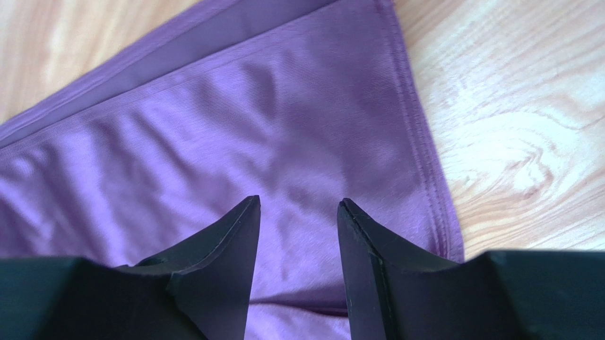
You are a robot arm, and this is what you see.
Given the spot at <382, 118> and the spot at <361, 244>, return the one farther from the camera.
spot at <382, 118>

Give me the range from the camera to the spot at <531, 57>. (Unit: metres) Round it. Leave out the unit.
0.11

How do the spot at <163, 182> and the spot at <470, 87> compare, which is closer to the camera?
spot at <470, 87>

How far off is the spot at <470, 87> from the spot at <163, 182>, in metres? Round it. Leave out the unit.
0.17

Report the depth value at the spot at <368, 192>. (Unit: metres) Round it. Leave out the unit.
0.15

